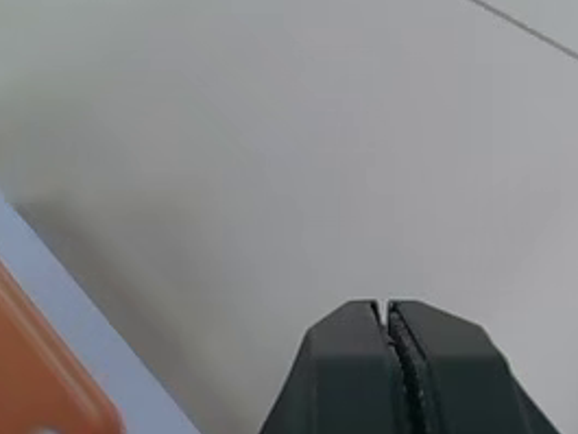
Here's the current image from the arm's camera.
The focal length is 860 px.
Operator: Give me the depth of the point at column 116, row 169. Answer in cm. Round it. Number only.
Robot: 23
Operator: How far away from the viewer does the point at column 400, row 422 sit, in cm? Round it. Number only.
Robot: 7
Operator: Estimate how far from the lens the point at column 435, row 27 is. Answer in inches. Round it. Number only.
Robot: 10
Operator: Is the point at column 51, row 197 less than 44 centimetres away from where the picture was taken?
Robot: Yes
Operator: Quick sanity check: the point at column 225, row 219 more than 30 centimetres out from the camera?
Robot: No
